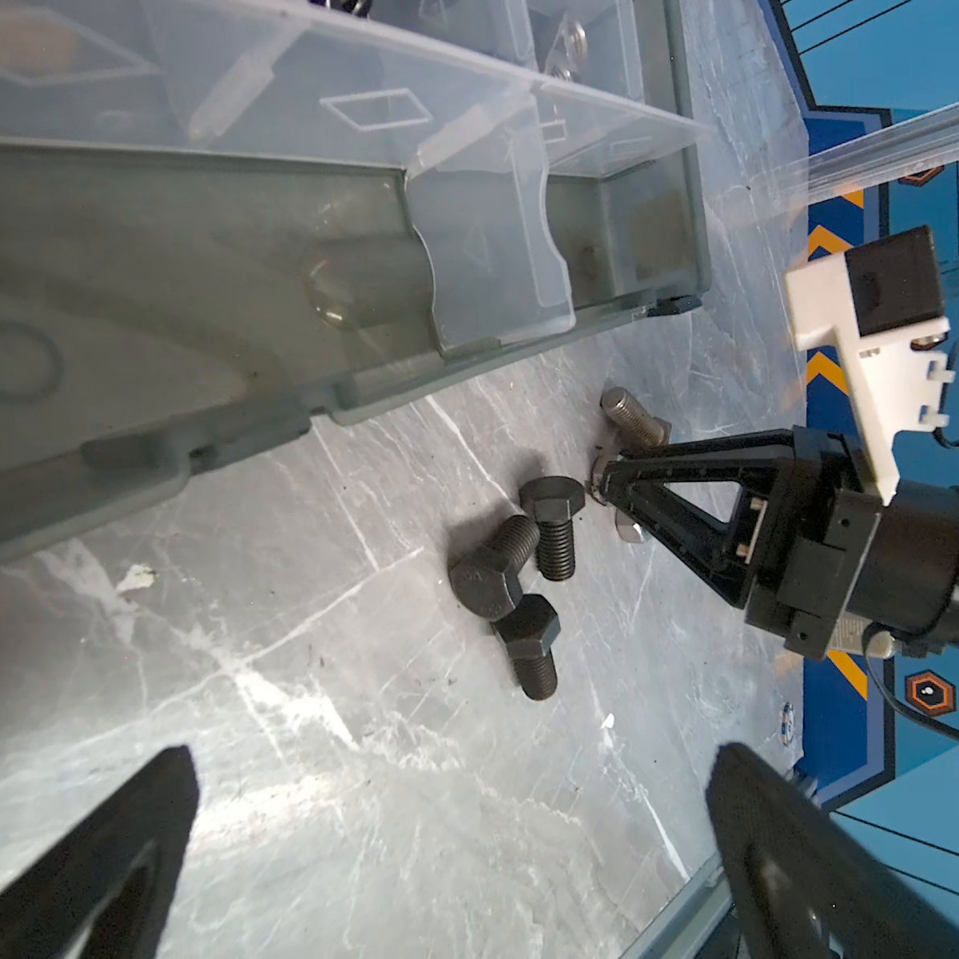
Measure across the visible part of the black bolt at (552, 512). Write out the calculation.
Real size ≈ 4.3 cm
Edges: (552, 476), (552, 580)
Apparent size = 580 - 476 = 104 px
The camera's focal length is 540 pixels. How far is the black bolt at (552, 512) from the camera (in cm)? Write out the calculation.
Distance = focal length * real size / apparent size = 540 * 4.3 / 104 = 22.3 cm
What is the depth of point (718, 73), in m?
0.430
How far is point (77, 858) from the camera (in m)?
0.069
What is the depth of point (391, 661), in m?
0.182
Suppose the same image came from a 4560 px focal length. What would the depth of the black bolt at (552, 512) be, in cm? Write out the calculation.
Distance = focal length * real size / apparent size = 4560 * 4.3 / 104 = 188.5 cm
